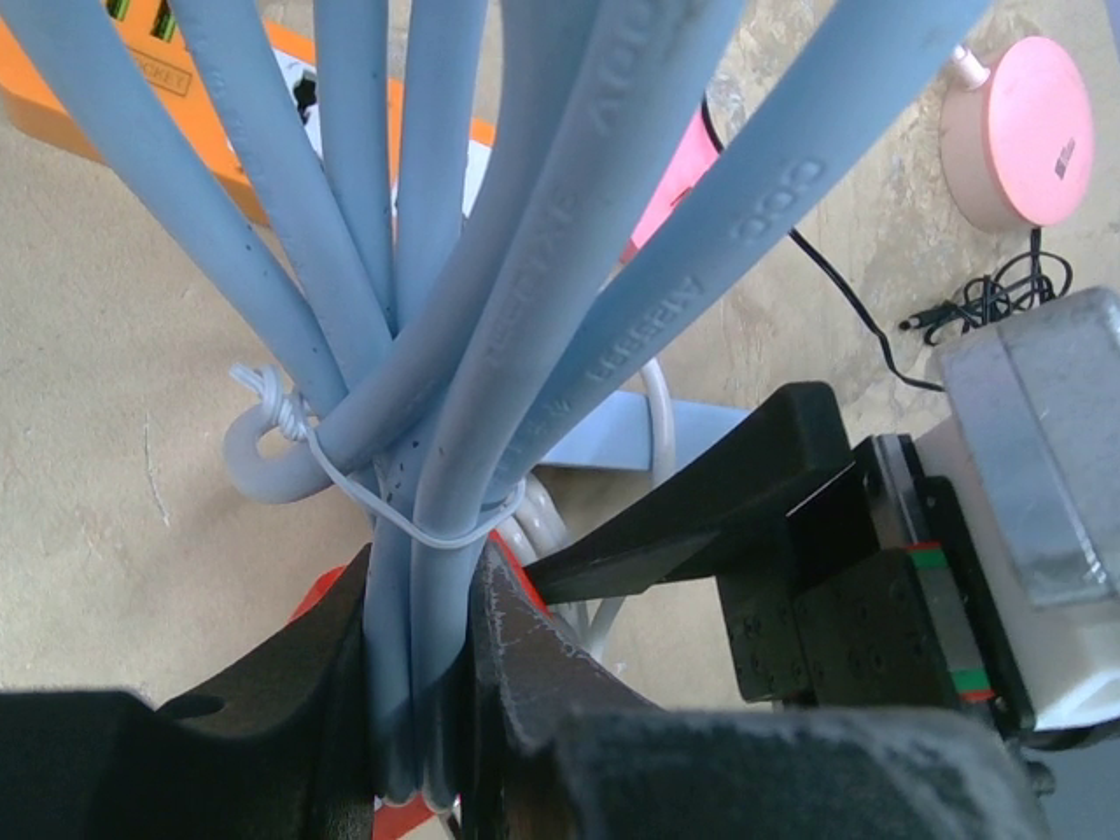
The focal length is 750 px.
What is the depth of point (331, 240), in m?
0.082
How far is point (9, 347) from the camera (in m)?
0.219
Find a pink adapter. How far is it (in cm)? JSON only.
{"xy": [1019, 118], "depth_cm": 39.7}
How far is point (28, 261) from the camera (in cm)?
22.1
